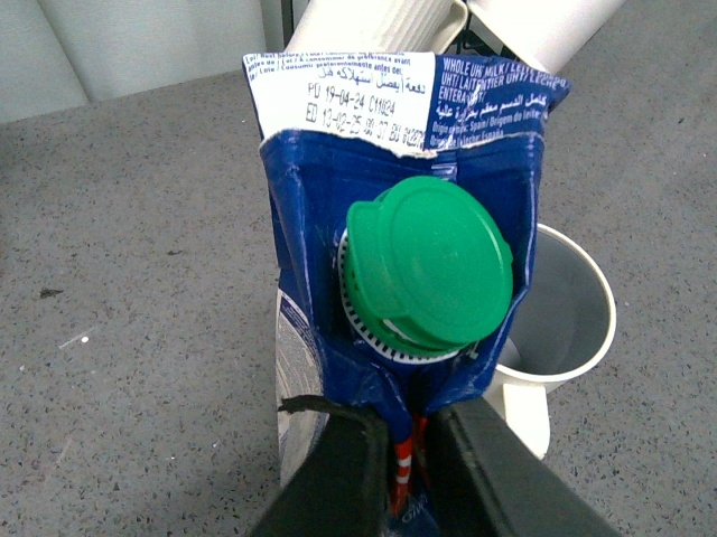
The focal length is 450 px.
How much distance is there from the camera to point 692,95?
46.7 cm

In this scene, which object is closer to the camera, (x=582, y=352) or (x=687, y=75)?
(x=582, y=352)

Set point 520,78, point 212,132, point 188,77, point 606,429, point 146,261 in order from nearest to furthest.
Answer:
point 520,78 < point 606,429 < point 146,261 < point 212,132 < point 188,77

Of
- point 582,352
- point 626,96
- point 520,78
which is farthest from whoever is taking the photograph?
point 626,96

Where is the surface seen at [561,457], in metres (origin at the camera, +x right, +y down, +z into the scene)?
(0.114, 0.102, 0.248)

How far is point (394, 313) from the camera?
0.230 feet

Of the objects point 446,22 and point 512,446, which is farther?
point 446,22

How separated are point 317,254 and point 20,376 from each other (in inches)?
10.21

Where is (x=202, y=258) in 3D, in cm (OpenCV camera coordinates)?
(-10.6, -1.1, 30.4)

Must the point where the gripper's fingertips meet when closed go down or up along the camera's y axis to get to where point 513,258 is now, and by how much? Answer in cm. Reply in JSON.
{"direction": "up", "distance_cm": 2.1}

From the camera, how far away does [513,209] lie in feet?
0.28

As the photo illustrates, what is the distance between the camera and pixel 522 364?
265 mm

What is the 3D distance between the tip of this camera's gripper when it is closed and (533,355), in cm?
18.0

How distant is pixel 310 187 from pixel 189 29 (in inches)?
15.11

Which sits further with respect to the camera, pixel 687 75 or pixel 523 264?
pixel 687 75

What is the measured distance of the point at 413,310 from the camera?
0.07m

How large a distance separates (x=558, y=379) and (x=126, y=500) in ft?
0.69

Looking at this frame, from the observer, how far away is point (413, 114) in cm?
8.8

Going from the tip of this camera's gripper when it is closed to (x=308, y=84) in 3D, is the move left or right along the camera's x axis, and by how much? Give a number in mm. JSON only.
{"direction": "left", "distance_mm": 19}

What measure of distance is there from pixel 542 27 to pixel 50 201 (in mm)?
369

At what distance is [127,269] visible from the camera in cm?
29.5

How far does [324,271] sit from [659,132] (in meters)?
0.48

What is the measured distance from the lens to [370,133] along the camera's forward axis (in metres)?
0.09

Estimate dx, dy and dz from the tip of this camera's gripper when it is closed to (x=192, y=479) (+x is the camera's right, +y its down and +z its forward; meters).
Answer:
(-0.095, 0.087, 0.126)

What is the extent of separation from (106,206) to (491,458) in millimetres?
336

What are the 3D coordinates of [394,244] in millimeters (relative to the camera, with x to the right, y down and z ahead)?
(6, -5, 72)

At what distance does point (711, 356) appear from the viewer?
0.958 ft
